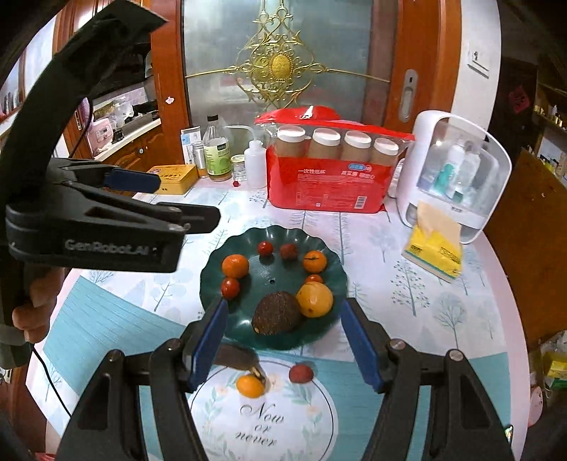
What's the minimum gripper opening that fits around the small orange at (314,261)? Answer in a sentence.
The physical width of the small orange at (314,261) comes out to 0.040 m.

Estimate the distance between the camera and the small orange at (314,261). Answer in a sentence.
The range from the camera to the small orange at (314,261) is 0.360 m.

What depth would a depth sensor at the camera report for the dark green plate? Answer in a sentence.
The distance between the camera and the dark green plate comes out to 0.376 m.

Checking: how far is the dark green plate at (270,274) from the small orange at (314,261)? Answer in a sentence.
Between the dark green plate at (270,274) and the small orange at (314,261), the distance is 0.079 m.

